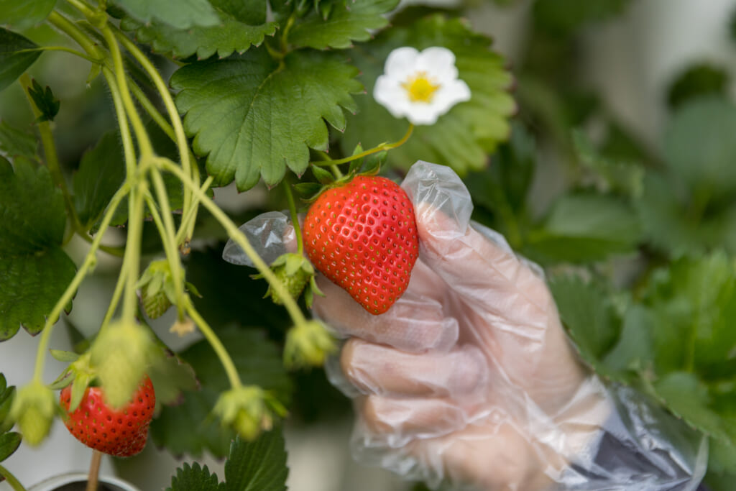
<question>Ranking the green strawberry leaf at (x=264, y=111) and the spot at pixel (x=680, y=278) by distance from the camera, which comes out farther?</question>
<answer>The spot at pixel (x=680, y=278)</answer>
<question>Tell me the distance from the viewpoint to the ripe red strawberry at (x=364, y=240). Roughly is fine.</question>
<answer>~29cm</answer>
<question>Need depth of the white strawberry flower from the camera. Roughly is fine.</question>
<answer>~33cm</answer>
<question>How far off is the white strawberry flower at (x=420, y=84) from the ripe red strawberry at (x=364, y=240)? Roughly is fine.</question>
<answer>~7cm</answer>
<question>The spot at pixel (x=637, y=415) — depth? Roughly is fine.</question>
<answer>~36cm</answer>
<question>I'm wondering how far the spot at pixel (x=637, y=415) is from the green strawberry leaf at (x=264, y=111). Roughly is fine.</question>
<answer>~19cm</answer>
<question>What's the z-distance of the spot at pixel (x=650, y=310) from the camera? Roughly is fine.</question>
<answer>~40cm</answer>
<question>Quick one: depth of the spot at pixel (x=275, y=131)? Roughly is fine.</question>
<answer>~31cm</answer>
